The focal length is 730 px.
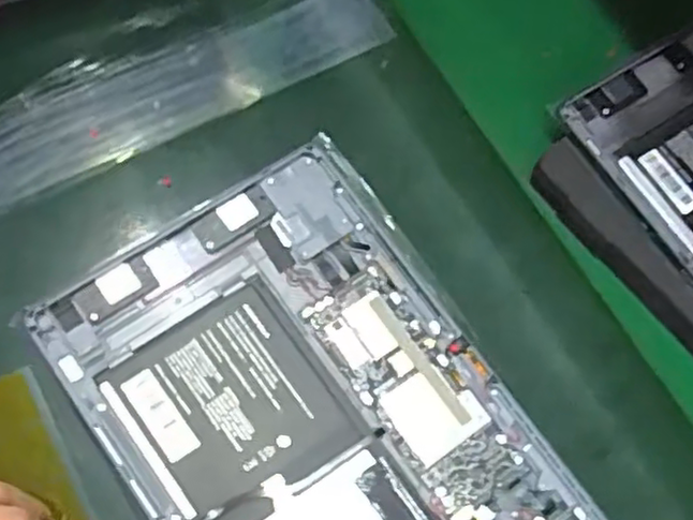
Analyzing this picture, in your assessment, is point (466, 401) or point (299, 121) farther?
point (299, 121)

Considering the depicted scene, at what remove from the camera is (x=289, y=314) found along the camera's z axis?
13.73 inches

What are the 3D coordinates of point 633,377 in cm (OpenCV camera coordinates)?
(16.3, 6.8, 40.7)

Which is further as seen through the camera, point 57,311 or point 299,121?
point 299,121

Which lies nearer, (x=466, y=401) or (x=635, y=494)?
(x=466, y=401)

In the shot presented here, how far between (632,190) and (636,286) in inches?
2.29

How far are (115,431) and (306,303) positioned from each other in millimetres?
106

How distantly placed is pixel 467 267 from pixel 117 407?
0.208m

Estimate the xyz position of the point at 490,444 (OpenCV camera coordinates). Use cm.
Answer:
(6.8, 8.7, 33.3)

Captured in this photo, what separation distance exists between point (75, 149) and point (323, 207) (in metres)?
0.173

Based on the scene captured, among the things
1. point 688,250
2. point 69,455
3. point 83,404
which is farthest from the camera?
point 688,250

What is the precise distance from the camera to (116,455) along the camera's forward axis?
0.314 metres

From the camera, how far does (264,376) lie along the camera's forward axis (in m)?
0.336

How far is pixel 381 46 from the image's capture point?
1.586 feet

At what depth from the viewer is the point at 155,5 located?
0.494 metres

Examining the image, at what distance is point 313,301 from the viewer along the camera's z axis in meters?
0.353

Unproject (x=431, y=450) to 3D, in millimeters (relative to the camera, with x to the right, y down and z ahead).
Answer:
(40, 89, 330)

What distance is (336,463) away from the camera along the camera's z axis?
0.322 meters

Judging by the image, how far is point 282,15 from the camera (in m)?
0.485

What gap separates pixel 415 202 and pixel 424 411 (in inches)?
5.65

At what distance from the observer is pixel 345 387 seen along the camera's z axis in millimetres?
338

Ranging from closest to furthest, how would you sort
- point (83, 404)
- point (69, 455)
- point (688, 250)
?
point (83, 404)
point (69, 455)
point (688, 250)

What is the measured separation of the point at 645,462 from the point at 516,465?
107mm
